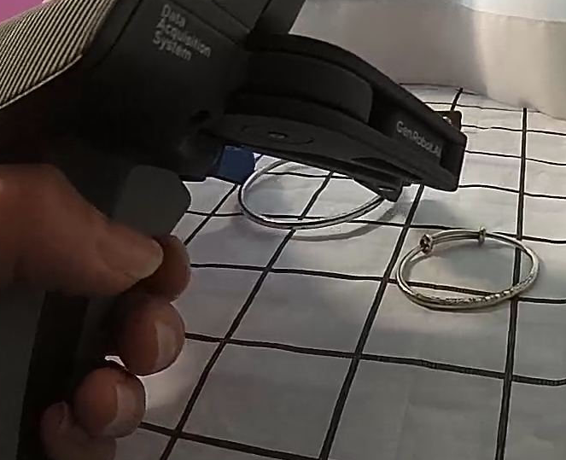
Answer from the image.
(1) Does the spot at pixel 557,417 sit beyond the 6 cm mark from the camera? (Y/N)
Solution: Y.
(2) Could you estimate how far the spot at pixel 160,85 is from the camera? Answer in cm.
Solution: 8.0 cm.
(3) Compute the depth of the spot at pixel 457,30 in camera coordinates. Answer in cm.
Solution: 34.7 cm.
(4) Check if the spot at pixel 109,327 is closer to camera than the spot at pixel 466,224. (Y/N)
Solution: Y.
